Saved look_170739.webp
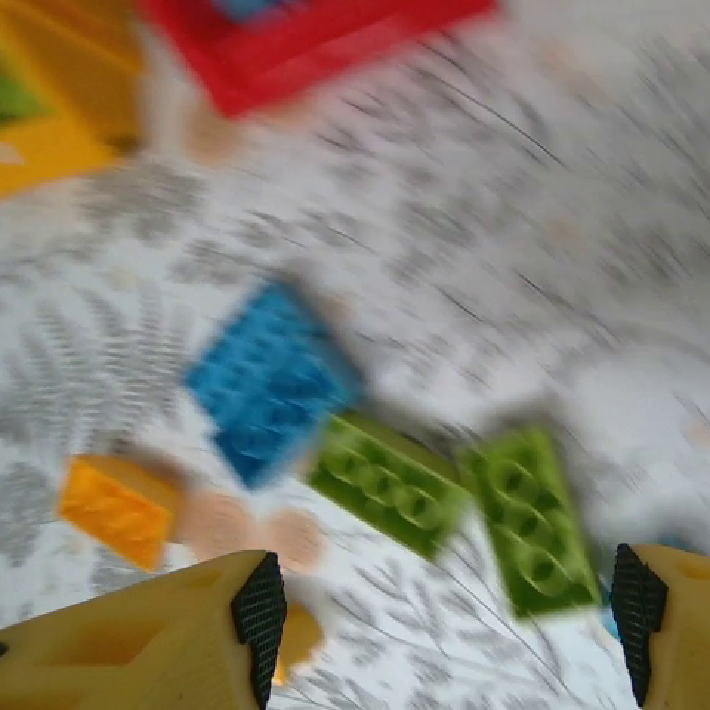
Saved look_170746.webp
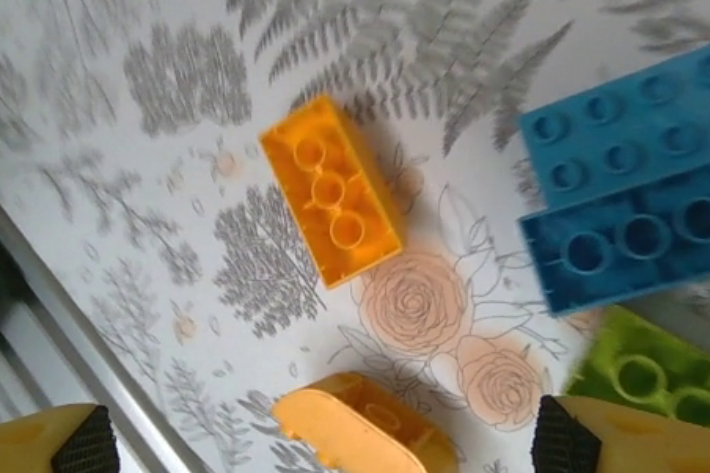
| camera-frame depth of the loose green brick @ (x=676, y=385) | 17 cm |
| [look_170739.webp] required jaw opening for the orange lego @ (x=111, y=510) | 4 cm |
